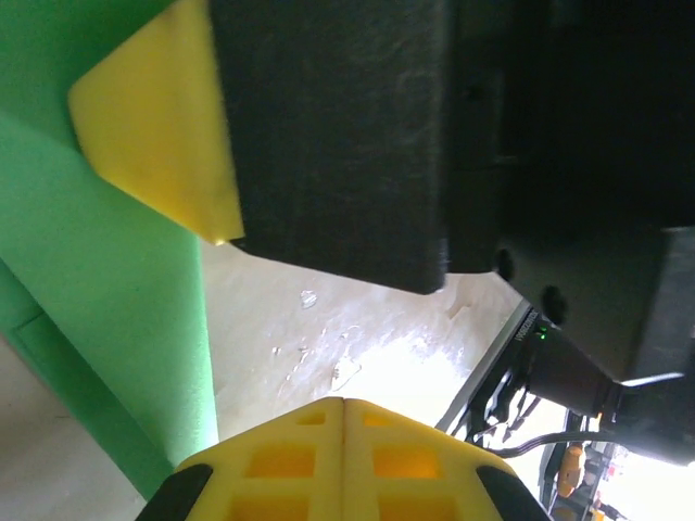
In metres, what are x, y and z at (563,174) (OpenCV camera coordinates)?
(0.034, -0.014, 0.066)

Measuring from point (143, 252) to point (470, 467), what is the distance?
79 millimetres

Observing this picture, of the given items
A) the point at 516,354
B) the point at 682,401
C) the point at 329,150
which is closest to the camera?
the point at 329,150

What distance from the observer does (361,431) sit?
0.074m

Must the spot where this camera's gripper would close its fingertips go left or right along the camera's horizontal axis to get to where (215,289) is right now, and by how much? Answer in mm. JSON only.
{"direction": "left", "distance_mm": 34}

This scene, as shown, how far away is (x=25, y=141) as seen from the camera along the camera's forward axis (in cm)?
7.5

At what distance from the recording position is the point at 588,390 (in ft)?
1.069

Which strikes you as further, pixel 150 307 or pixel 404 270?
pixel 150 307

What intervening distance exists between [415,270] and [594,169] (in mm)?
29

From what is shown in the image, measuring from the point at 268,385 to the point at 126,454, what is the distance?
0.152ft

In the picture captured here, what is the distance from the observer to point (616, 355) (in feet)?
0.193

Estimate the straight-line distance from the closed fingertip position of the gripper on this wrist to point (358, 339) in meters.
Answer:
0.080

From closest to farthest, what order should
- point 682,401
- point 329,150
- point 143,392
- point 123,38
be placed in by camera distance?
point 329,150
point 123,38
point 143,392
point 682,401

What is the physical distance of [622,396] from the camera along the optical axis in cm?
30.6

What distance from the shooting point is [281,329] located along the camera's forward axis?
137 millimetres

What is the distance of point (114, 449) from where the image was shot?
0.327 ft

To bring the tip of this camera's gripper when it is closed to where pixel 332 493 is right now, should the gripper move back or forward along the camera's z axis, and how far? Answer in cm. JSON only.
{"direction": "back", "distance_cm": 3.6}

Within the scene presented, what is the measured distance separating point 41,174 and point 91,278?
2.3 centimetres

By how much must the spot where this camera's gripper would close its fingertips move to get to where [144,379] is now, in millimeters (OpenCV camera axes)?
(-48, -6, 9)

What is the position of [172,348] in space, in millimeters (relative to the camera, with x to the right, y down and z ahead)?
(-42, 21, 107)

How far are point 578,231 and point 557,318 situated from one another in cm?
1.5

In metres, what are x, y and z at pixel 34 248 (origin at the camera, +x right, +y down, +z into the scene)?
(-0.057, -0.003, 0.079)

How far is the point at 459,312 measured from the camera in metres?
0.252

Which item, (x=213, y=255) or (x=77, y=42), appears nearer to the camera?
(x=77, y=42)

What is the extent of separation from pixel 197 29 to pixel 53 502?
101 mm

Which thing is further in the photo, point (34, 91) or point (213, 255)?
point (213, 255)

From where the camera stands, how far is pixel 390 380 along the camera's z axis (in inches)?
7.99
